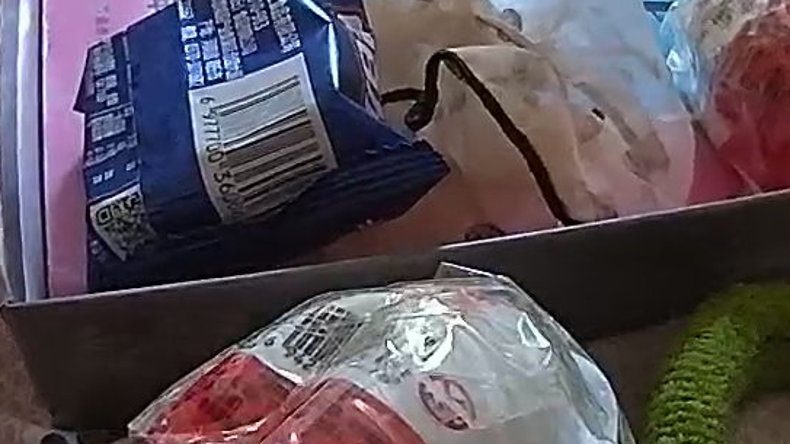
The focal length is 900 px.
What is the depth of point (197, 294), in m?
0.136
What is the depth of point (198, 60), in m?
0.162
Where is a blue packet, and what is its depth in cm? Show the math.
Position in the image: (239, 143)
Edge pixels: (84, 191), (373, 72)
Size in pixels = √((373 − 84)² + (191 − 72)²) = 313 px
Physical size ≈ 5.5 cm
Depth = focal length × physical size / size in pixels = 900 × 5.5 / 313 = 15.8 cm
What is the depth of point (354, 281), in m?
0.140
